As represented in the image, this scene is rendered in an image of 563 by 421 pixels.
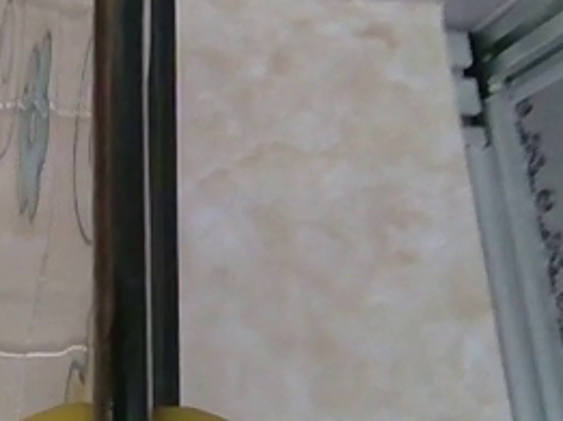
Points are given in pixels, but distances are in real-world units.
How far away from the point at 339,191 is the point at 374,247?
1.28 inches

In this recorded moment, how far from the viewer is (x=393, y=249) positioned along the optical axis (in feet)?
1.472

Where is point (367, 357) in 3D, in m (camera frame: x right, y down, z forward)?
(0.039, 0.069, 0.428)

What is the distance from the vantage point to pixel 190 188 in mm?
415

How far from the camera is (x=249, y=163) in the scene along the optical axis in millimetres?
430

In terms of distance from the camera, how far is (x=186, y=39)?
0.434 m

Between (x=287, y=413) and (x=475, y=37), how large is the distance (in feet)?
0.848

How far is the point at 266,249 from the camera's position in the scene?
1.386ft

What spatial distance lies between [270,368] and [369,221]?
0.093 metres

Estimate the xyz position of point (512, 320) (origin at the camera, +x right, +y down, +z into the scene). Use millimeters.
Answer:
(117, 56, 477)

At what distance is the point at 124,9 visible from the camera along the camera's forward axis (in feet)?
0.245

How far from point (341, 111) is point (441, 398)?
149mm

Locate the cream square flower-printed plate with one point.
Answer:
(11, 141)

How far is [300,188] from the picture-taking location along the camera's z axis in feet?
1.435

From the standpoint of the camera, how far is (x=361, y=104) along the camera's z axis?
18.25 inches
